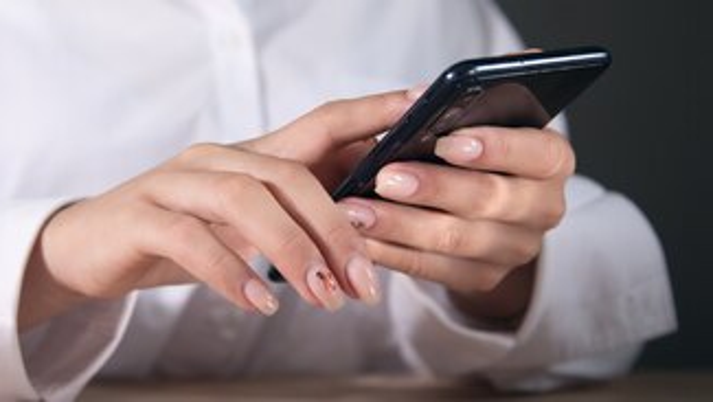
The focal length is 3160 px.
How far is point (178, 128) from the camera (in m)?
1.612
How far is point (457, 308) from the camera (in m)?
1.486
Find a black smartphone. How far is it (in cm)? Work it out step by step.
Location: (479, 104)
Opposite edges: (268, 271), (597, 47)
Size in pixels = √((597 − 268)² + (271 − 47)²) = 398 px
Actual size ≈ 15.0 cm
Depth = focal length × actual size ÷ size in pixels = 3160 × 15.0 ÷ 398 = 119.1 cm
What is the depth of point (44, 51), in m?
1.603
